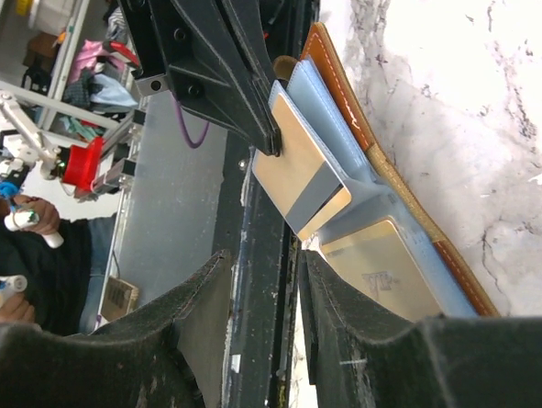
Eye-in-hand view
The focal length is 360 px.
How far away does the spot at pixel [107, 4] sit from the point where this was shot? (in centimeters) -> 220.7
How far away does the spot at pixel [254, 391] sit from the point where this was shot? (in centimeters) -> 31.2
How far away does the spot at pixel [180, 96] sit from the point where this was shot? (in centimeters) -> 20.7
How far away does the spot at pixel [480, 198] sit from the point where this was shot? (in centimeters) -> 19.5
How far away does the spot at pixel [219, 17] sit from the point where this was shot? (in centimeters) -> 16.4
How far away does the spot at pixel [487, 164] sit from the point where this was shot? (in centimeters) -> 19.6
